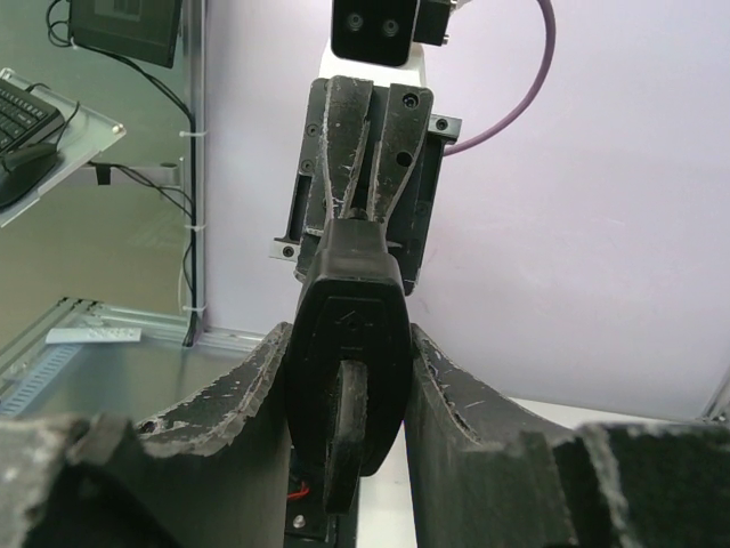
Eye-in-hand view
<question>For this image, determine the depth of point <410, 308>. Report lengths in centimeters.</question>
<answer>91.2 cm</answer>
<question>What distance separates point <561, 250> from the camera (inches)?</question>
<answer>33.5 in</answer>
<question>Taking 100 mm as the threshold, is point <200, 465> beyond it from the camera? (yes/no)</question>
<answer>no</answer>
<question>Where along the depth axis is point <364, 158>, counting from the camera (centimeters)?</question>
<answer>22.5 cm</answer>
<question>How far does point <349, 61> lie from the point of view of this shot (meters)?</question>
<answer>0.255 m</answer>
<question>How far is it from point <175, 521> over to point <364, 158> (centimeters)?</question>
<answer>19.1 cm</answer>
